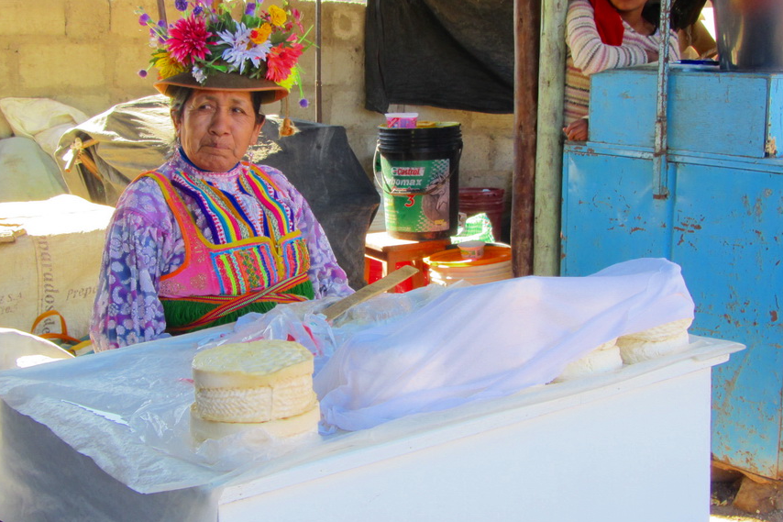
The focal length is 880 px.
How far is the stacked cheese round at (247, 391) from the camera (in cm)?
117.9
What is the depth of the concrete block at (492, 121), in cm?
706.2
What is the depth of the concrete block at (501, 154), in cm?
720.7
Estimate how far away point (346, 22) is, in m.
6.438
